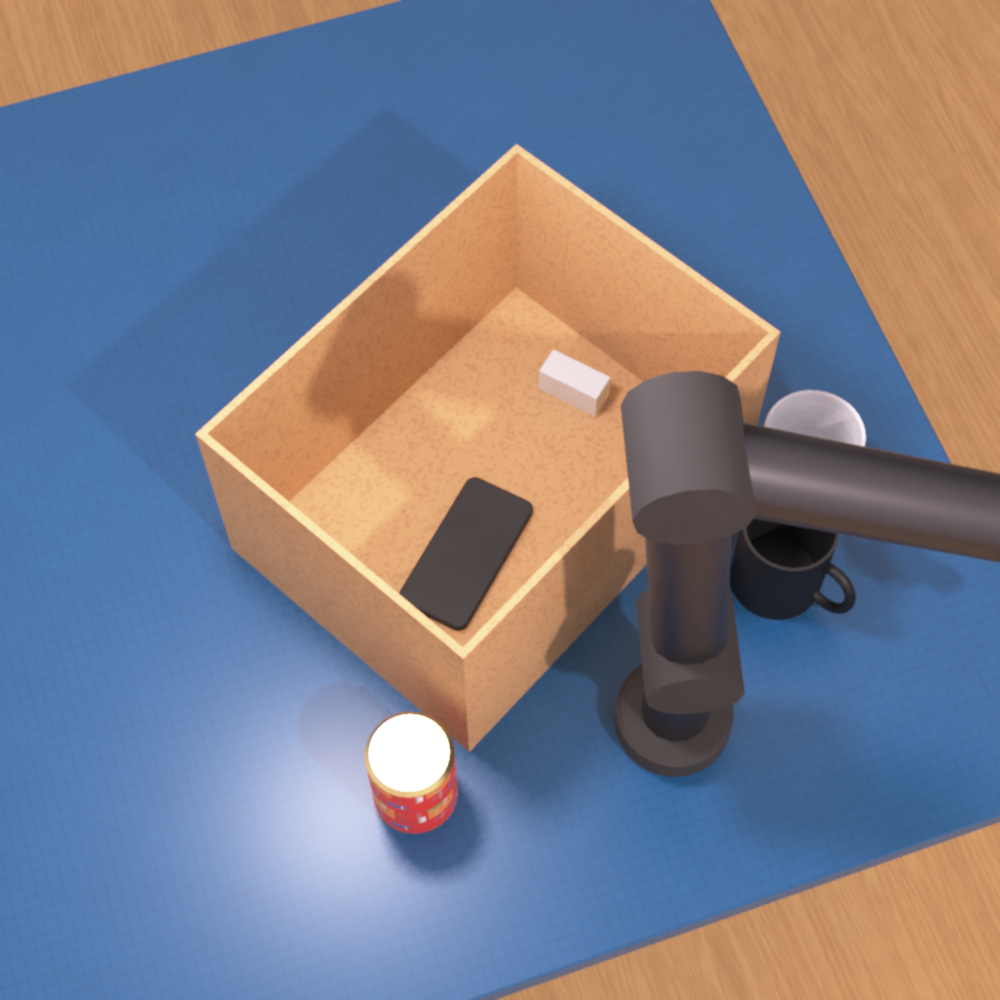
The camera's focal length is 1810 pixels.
What is the distance between the can at (412,772) and the mug at (781,584), measured point to point? A rough figure will do. Reply in plain English.
Answer: My estimate is 0.4m.
Give me the depth of the phone. A rough figure will do. Reply in plain English.
Answer: Roughly 1.7m.
